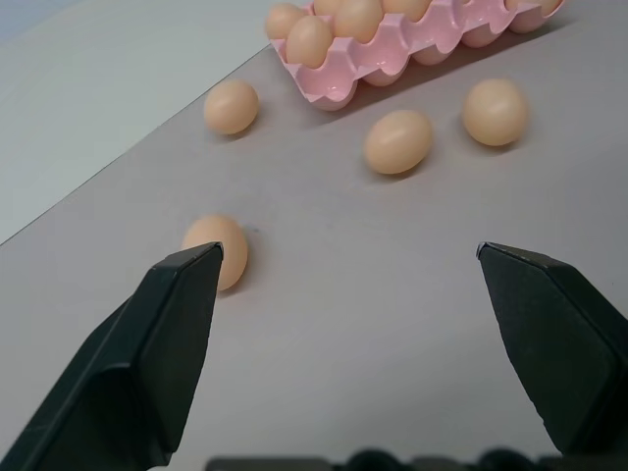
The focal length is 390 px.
| farther from lens, the spot at column 131, row 307 or the spot at column 290, row 322 | the spot at column 290, row 322 |
| farther from lens, the spot at column 10, row 418 or the spot at column 426, row 54 | the spot at column 426, row 54 |
| range the spot at column 10, row 418 to the spot at column 131, row 307 | 226 millimetres |
| 3D distance between the spot at column 120, row 264 and the spot at column 434, row 54 | 273 millimetres |
| range the spot at column 426, row 54 to the spot at column 236, row 183 | 170 millimetres |
| depth of the spot at column 236, row 183 | 286 millimetres |
